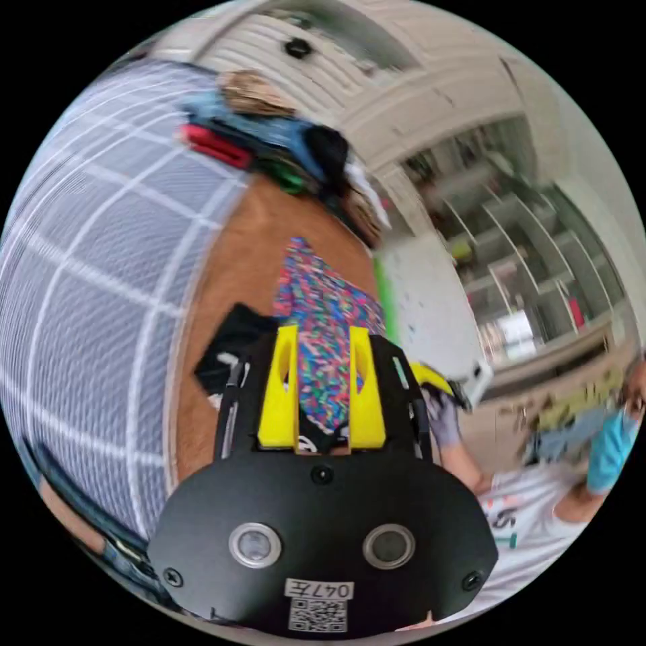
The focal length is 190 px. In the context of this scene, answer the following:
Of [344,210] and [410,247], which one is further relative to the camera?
[410,247]

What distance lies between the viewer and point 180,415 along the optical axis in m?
0.300

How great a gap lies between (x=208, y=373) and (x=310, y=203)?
3.510 ft

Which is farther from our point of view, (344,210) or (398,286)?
(398,286)

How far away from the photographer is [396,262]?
278.8cm

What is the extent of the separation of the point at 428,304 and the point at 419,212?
1.301 metres

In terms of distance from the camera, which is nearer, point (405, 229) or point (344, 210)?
point (344, 210)

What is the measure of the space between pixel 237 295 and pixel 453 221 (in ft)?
11.364

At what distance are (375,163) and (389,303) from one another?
1.909m

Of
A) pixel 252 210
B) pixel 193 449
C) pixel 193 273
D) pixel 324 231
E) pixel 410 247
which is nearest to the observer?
pixel 193 449

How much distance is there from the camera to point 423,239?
249.9 cm

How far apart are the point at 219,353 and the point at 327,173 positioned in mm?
999

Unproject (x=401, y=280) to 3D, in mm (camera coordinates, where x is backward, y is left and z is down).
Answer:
(-2684, -1154, -727)

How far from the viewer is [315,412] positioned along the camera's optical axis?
57.3 cm

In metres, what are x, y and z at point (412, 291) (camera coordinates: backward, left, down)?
(-2.527, -1.260, -0.535)

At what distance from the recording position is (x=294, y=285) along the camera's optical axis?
2.299ft

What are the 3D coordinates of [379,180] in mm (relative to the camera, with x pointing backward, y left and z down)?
(-1696, -609, -1676)

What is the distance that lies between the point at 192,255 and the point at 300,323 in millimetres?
410

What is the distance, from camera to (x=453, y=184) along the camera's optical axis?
2.083 meters

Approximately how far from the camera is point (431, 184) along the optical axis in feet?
7.271

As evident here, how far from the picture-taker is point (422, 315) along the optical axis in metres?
2.376

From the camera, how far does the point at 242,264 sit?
547 millimetres

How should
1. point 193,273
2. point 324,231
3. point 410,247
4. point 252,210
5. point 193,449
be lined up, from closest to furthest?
1. point 193,449
2. point 193,273
3. point 252,210
4. point 324,231
5. point 410,247
